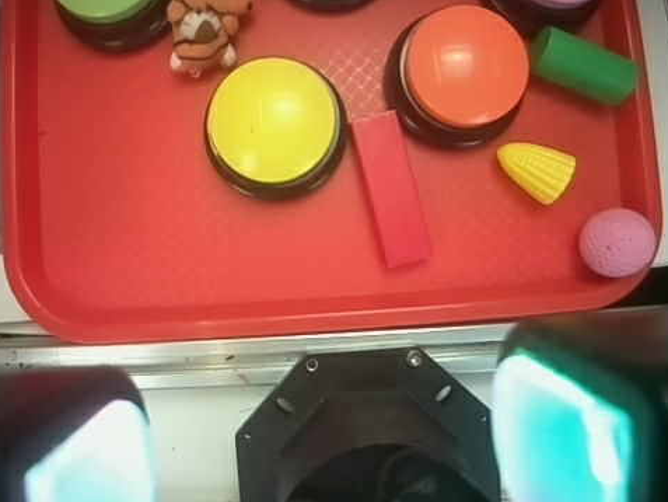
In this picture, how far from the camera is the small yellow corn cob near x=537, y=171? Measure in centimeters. As far as I can tell, the small yellow corn cob near x=537, y=171 is 26.8 cm from the camera.
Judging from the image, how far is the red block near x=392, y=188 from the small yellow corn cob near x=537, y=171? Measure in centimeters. The segment joining the red block near x=392, y=188 and the small yellow corn cob near x=537, y=171 has a length of 8.5 cm.
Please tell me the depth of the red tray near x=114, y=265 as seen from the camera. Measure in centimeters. The estimated depth of the red tray near x=114, y=265 from the camera is 29.0 cm.
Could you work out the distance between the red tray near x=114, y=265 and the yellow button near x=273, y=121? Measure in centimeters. The vector from the red tray near x=114, y=265 to the yellow button near x=273, y=121 has a length of 13.9 cm.
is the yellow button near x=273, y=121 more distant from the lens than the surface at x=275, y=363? No
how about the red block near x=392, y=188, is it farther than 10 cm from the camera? Yes
